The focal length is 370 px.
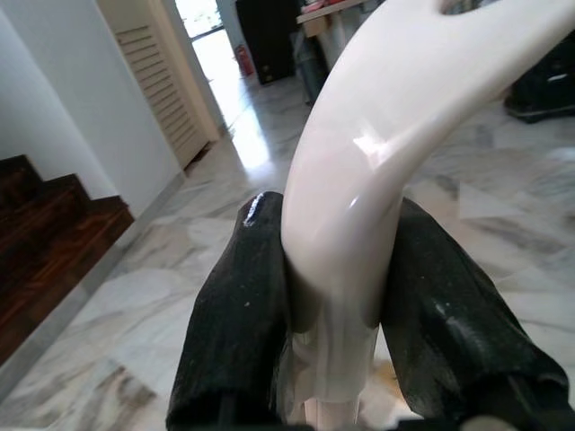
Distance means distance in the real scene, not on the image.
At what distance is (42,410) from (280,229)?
138.5 cm

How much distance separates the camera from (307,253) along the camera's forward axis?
6.2cm

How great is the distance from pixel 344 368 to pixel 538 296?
3.365 feet

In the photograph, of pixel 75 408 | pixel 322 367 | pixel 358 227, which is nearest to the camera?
pixel 358 227

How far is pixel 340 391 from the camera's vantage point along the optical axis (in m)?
0.096

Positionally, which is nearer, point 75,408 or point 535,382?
point 535,382

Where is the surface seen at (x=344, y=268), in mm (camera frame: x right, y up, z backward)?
(10, -10, -61)

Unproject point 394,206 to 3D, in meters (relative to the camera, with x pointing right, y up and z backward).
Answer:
(0.017, 0.001, -0.058)

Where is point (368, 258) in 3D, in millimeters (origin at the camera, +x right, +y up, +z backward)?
(14, -8, -61)

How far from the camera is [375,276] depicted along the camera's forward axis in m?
0.064

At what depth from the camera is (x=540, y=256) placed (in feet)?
3.195

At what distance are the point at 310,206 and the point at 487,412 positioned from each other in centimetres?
4.8

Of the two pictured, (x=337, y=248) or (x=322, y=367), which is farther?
(x=322, y=367)

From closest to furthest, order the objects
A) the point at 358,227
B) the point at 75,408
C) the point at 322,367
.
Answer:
the point at 358,227 → the point at 322,367 → the point at 75,408

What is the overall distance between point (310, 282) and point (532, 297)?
104.8 cm

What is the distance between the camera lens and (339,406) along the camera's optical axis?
0.100 metres

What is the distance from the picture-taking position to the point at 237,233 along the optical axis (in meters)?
0.074

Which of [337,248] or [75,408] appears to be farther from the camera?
[75,408]

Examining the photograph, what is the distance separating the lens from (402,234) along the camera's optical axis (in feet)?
0.232

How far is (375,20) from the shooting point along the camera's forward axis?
66 millimetres

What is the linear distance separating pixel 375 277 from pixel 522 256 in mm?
1126

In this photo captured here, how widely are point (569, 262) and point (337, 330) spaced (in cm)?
113.0

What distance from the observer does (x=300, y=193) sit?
0.062 meters
